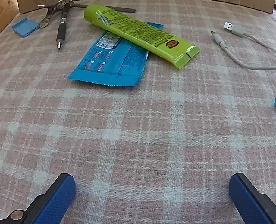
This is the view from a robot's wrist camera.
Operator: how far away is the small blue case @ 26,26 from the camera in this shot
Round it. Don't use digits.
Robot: twenty-six centimetres
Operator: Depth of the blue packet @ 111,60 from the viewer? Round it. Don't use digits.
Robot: seventeen centimetres
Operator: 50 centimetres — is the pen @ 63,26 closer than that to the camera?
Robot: yes
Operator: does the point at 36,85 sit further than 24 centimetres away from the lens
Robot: no
